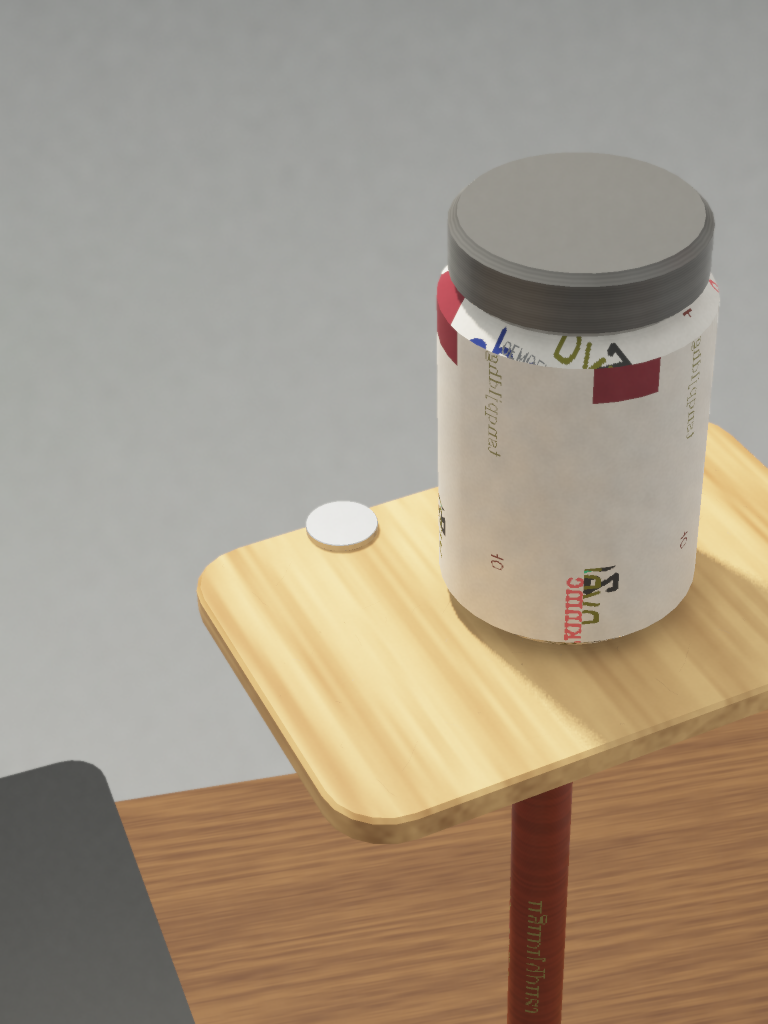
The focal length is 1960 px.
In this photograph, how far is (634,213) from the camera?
41.1cm

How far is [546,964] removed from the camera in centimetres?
54.2

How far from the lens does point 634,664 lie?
17.69 inches

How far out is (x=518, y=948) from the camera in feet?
1.774

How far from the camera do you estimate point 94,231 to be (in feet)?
9.024

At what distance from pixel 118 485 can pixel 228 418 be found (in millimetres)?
178

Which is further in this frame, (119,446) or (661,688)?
(119,446)

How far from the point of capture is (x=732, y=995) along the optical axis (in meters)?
0.665

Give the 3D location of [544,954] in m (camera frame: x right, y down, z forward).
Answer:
(0.044, 0.122, 0.539)

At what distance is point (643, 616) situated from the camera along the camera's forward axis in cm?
44.8

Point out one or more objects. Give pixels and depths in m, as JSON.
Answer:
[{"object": "coin", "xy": [341, 526], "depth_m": 0.489}]

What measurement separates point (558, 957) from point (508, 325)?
0.213m

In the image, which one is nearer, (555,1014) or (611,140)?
(555,1014)

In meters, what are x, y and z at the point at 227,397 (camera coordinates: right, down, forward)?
(-0.193, -0.141, 2.414)

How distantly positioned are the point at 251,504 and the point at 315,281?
49.4 centimetres

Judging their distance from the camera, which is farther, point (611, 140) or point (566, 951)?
point (611, 140)

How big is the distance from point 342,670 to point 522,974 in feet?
0.464

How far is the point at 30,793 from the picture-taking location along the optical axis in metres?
0.748
